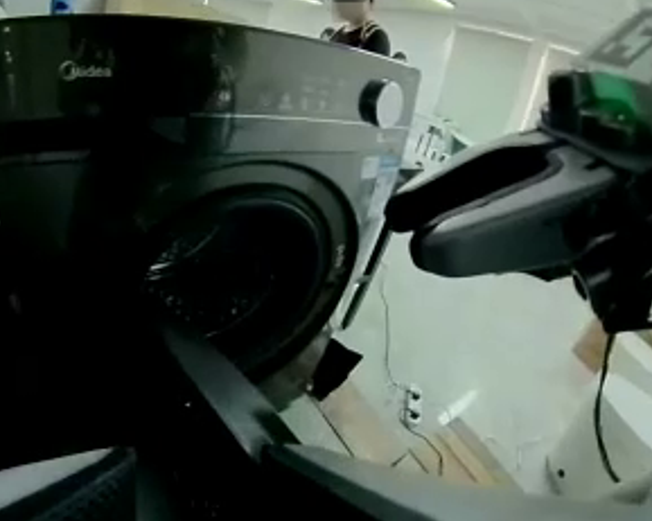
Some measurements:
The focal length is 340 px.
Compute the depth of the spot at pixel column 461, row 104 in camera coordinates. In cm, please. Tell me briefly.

Roughly 589 centimeters from the viewpoint.

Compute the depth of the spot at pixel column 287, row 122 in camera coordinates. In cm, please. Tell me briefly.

Roughly 40 centimeters from the viewpoint.

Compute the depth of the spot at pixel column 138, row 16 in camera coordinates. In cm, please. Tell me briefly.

Roughly 24 centimeters from the viewpoint.

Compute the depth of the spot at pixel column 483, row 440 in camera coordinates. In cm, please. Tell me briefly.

Roughly 141 centimeters from the viewpoint.

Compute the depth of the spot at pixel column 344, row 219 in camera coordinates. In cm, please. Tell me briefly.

Roughly 58 centimeters from the viewpoint.

